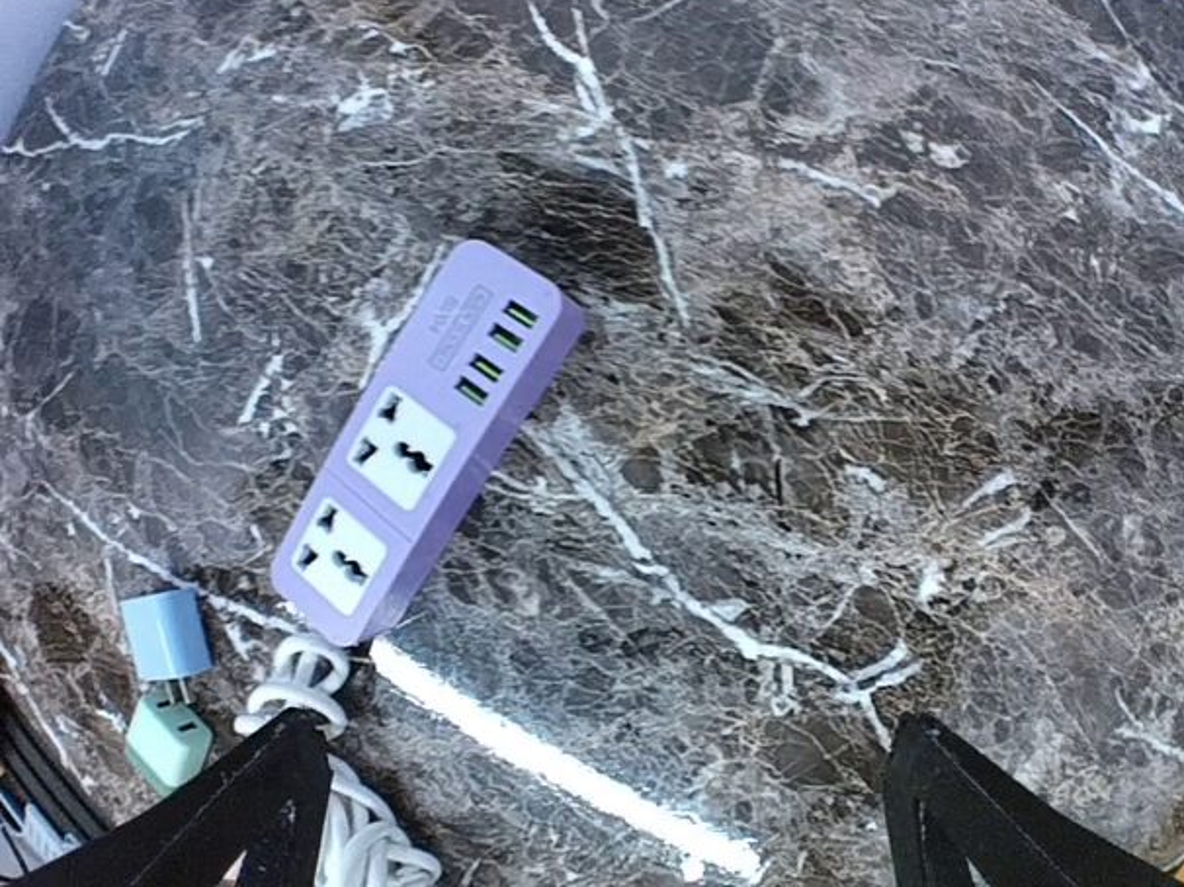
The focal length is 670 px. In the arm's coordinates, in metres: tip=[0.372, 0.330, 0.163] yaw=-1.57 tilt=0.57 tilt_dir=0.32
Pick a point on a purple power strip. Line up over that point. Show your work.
Purple power strip: at (489, 338)
Going straight down, the gripper lands at: (692, 599)
Error right in the image ≈ -0.065 m
Error up in the image ≈ 0.092 m
Image right, in the arm's axes = (cos(yaw), sin(yaw)) = (cos(-1.57), sin(-1.57)) = (0.001, -1.000)
Image up, in the arm's axes = (-sin(yaw), cos(yaw)) = (1.000, 0.001)
Move = error right * image right + error up * image up = -0.065 * (0.001, -1.000) + 0.092 * (1.000, 0.001) = (0.092, 0.065) m
Goal = tip + move = (0.372, 0.330) + (0.092, 0.065) = (0.464, 0.395) m
Distance to move = sqrt(0.092^2 + 0.065^2) = 0.113 m
Already lined up (within 0.02 m)? 0.113 >= 0.02, so no
